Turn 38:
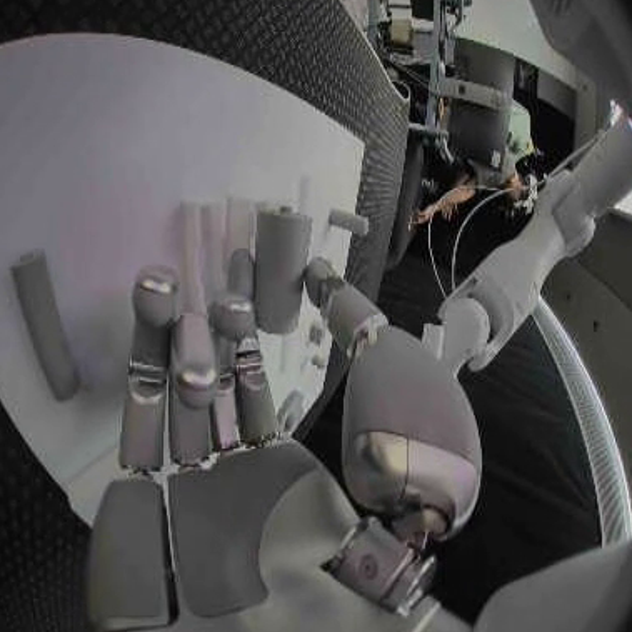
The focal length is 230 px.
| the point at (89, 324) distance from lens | 6.7 cm. |
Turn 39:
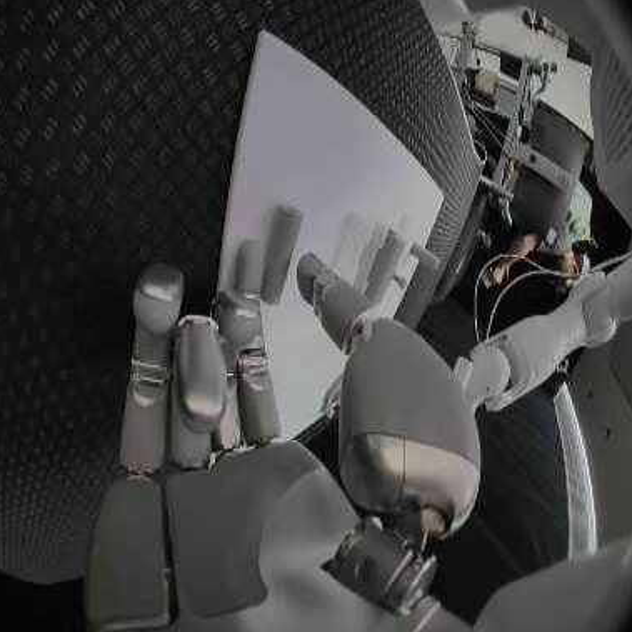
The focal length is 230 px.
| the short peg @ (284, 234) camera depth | 12.2 cm. |
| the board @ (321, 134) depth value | 12.0 cm. |
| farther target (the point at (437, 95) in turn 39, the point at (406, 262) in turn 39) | The point at (406, 262) in turn 39. |
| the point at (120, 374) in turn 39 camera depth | 9.9 cm. |
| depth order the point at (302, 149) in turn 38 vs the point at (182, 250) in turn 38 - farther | The point at (302, 149) in turn 38. |
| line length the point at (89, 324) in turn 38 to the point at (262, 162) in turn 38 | 13.0 cm. |
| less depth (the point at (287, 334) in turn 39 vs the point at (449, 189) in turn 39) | The point at (287, 334) in turn 39. |
